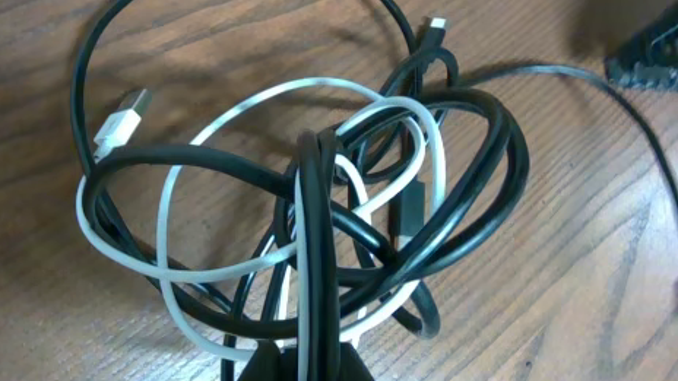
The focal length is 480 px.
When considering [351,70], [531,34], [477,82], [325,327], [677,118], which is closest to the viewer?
[325,327]

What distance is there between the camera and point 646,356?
277mm

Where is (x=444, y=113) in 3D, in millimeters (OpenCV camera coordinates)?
(53, -39, 248)

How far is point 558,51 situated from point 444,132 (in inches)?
4.07

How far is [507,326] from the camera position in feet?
0.796

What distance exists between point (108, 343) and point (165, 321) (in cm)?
2.2

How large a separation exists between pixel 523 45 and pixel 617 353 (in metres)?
0.181

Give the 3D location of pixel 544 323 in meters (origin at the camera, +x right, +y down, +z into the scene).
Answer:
(0.106, 0.069, 0.252)

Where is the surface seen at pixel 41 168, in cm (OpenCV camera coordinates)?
(-11.2, -0.8, 17.1)

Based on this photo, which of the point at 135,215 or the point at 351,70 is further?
the point at 351,70

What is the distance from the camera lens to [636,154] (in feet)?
1.000

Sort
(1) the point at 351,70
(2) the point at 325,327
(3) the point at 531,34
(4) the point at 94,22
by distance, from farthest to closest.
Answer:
(3) the point at 531,34 → (1) the point at 351,70 → (4) the point at 94,22 → (2) the point at 325,327

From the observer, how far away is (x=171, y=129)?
193mm

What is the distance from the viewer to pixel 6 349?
0.156m

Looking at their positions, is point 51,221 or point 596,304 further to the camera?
point 596,304

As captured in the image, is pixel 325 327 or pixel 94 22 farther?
pixel 94 22

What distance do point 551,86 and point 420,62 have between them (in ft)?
0.316

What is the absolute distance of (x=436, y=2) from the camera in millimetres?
262

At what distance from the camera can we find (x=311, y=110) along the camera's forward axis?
0.220 m

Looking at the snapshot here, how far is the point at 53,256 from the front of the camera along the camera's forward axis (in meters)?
0.167

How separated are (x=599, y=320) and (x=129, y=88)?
26.8 cm

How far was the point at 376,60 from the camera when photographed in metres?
0.240
